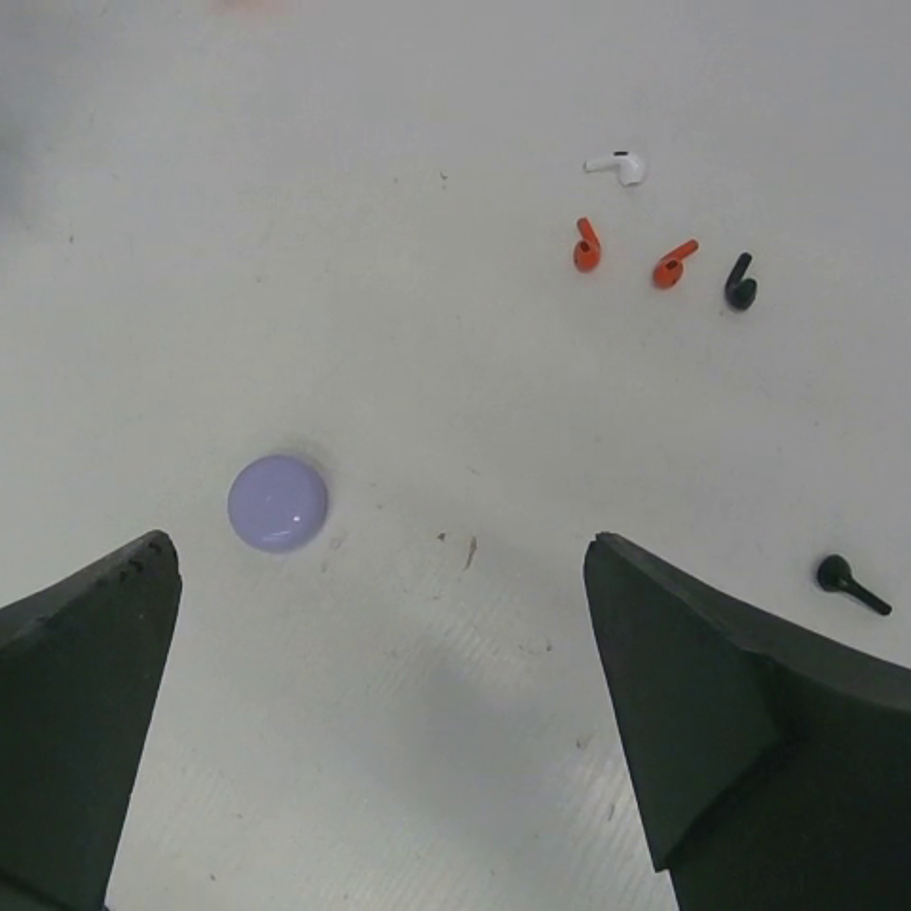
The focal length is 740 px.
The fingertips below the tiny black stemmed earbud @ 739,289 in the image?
Yes
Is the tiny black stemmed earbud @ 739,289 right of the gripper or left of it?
Right
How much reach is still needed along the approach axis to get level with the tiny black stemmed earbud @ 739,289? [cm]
About 21.4 centimeters
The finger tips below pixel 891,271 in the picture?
Yes
